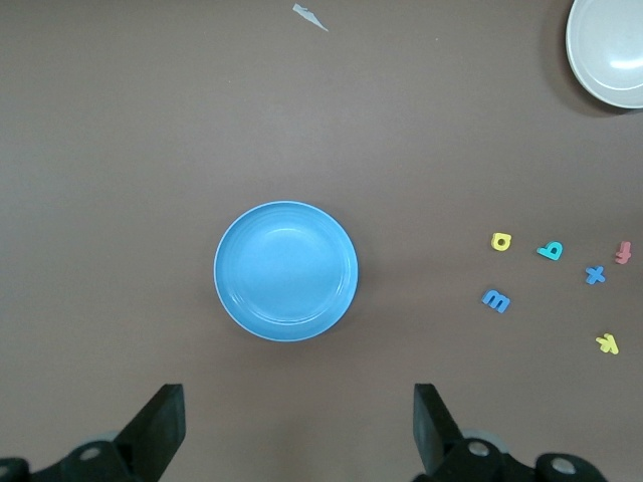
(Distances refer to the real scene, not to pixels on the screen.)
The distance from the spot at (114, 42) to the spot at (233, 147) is 21 cm.
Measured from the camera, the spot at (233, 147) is 53 cm away.
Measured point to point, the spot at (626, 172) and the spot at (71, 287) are 81 cm apart.
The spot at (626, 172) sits 55 cm from the camera.
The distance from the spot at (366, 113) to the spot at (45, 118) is 44 cm.
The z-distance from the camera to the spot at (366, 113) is 53 cm.
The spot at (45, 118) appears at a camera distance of 52 cm.
